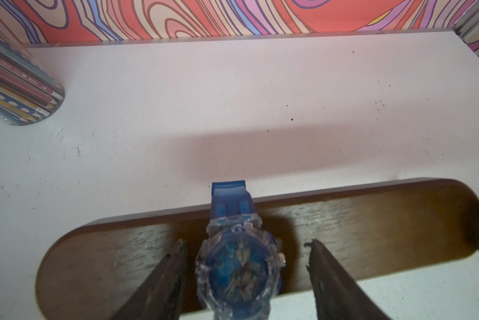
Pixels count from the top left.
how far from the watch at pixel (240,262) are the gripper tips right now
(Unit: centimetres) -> 1.3
